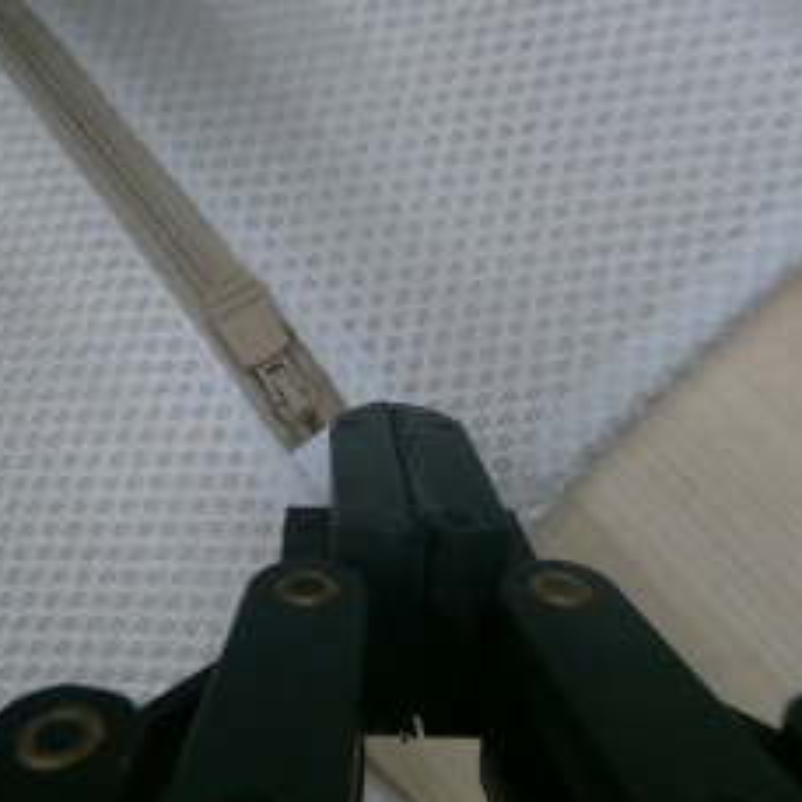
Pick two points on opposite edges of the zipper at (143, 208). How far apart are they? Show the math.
Physical size ≈ 1.2 cm
Edge pixels: (124, 223), (174, 185)
Size in pixels = √((174 − 124)² + (223 − 185)²) = 63 px
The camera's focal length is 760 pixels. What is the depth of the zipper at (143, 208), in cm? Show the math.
Distance = focal length × physical size / size in pixels = 760 × 1.2 / 63 = 14.5 cm
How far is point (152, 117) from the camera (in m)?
0.145
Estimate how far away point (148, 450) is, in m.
0.133
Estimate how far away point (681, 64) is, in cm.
13.2
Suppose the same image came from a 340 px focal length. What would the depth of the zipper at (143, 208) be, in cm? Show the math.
Distance = focal length × physical size / size in pixels = 340 × 1.2 / 63 = 6.5 cm
